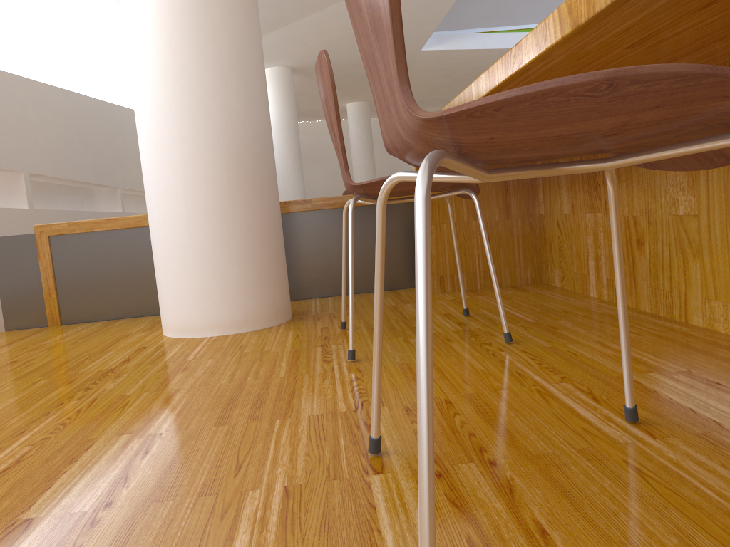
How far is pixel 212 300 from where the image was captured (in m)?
1.92

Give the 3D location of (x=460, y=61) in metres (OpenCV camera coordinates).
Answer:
(1.45, -3.20, 9.54)

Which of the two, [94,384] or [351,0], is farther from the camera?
[94,384]

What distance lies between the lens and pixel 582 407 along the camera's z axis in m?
0.96

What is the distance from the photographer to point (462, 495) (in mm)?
711

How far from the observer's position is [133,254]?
255 centimetres

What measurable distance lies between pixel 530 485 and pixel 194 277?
1.40 metres

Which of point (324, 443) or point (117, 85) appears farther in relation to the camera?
point (117, 85)

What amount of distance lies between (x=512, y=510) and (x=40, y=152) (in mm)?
5027

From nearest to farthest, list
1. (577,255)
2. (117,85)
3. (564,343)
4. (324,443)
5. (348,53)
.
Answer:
(324,443)
(564,343)
(577,255)
(117,85)
(348,53)

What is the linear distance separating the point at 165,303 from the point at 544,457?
4.84ft

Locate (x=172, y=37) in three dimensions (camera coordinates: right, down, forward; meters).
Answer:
(-0.56, -0.69, 1.85)

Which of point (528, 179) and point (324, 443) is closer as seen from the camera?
point (324, 443)

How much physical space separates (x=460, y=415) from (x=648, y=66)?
657mm

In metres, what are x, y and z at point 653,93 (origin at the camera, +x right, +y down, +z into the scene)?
(0.21, -0.13, 0.45)

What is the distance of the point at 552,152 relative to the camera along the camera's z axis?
0.55m

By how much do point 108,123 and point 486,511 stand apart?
264 inches

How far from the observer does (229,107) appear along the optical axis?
1900 millimetres

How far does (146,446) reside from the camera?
0.98m

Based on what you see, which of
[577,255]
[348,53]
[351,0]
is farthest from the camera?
[348,53]

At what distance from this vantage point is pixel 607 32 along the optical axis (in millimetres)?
915

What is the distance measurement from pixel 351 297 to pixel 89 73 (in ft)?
20.1

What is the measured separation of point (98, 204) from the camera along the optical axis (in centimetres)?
661
